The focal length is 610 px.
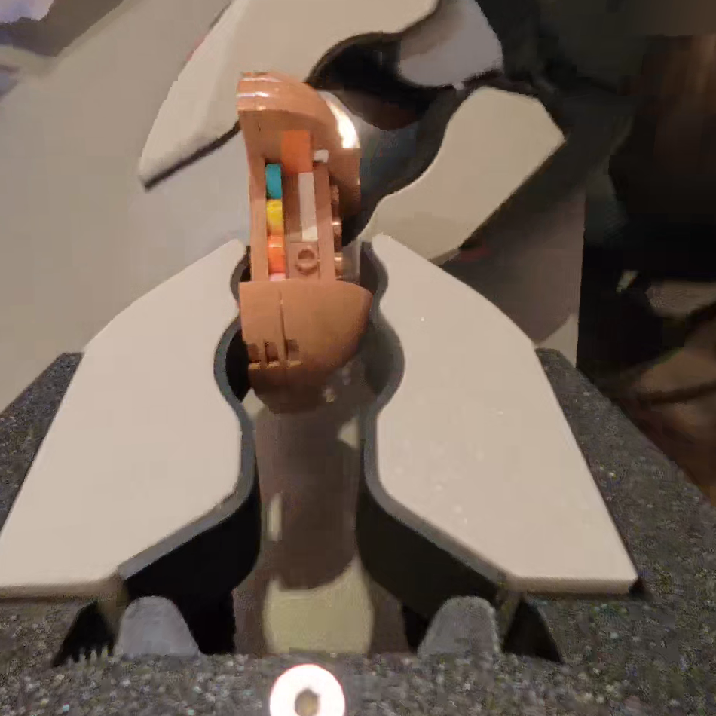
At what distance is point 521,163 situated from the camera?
0.156 meters

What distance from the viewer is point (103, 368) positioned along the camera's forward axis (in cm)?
8.9

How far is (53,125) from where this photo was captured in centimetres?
24.1

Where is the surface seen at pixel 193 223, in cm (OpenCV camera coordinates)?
(-6.3, -5.2, 22.2)

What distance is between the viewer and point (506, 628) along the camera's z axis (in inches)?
2.77

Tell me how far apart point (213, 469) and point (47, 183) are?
200 millimetres

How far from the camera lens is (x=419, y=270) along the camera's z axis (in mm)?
114

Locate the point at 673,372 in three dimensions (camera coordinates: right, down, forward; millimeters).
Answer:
(128, 3, 263)

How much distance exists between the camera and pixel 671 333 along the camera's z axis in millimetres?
349

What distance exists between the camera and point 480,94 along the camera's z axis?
0.485ft

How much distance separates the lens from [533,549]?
7.0 centimetres

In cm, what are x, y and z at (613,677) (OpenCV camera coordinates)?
(2.3, 2.8, 6.1)

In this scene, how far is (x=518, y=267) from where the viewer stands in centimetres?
22.8
